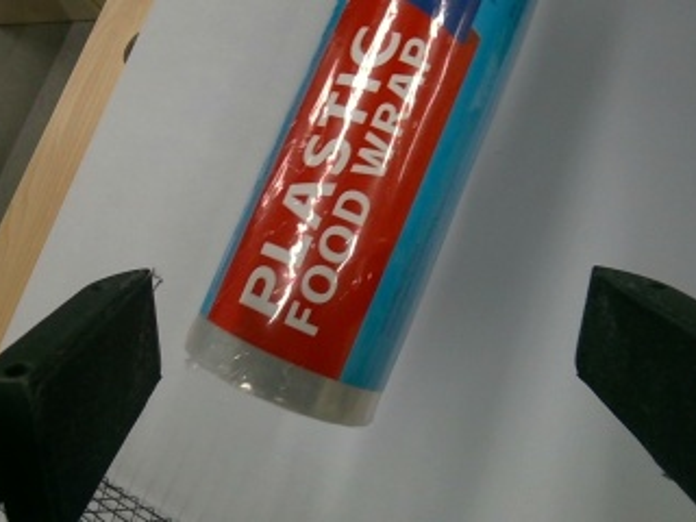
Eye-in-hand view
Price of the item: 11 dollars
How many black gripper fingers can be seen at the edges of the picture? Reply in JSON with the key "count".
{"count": 2}
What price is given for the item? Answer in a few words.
11 dollars
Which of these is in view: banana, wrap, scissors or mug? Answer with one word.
Wrap
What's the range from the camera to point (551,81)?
27.9 cm
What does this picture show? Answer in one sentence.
A roll of plastic food wrap with a red and blue label lies on a white surface between two black gripper fingers.
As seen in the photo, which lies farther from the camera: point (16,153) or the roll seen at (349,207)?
point (16,153)
